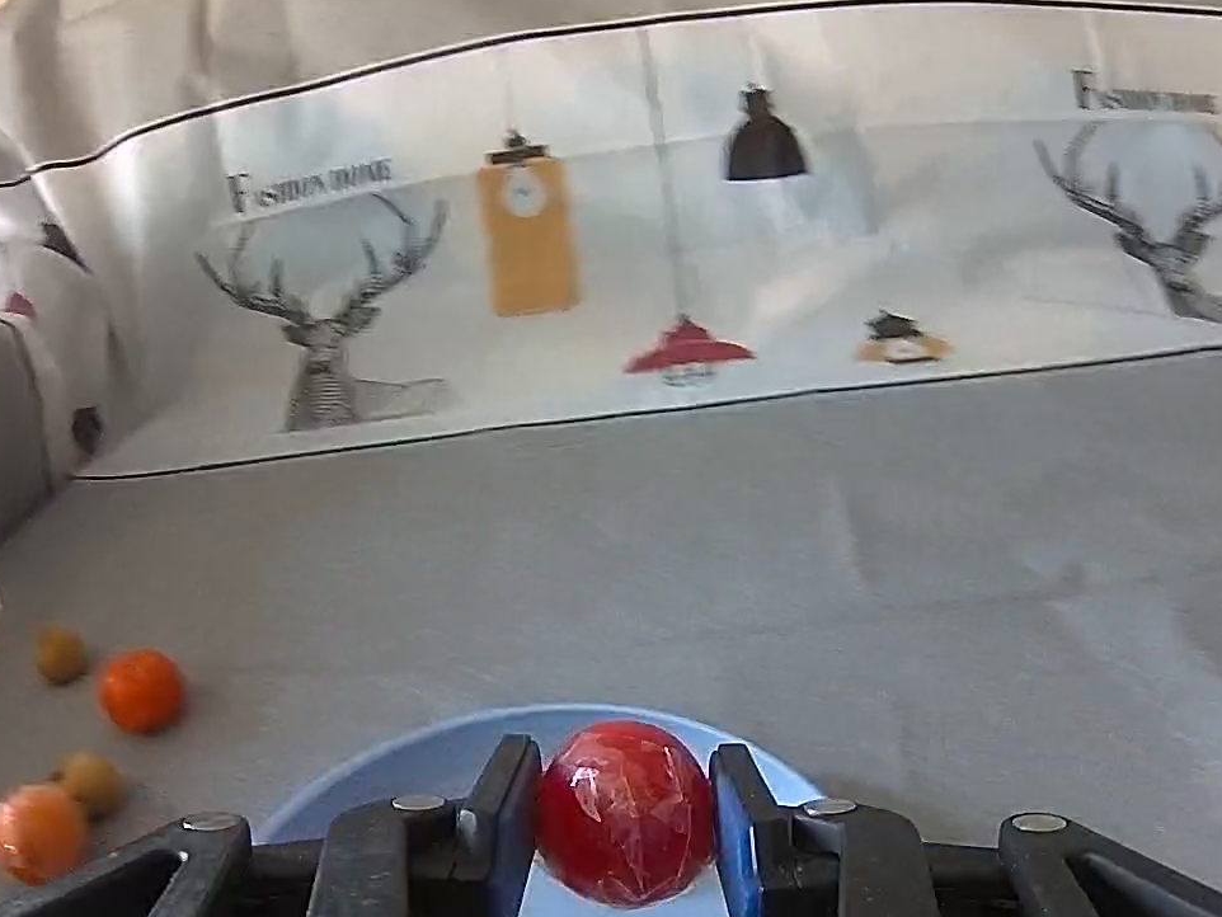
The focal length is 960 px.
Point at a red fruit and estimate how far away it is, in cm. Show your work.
Pixel: (629, 812)
Opposite edges: (625, 720), (625, 908)
Apparent size = 908 - 720 = 188 px
Real size ≈ 2.6 cm
Distance from the camera = focal length * real size / apparent size = 960 * 2.6 / 188 = 13.3 cm
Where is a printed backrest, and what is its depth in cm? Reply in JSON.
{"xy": [762, 219], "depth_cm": 61.3}
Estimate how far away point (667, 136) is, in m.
0.60
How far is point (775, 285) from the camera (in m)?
0.62
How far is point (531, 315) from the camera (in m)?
0.64
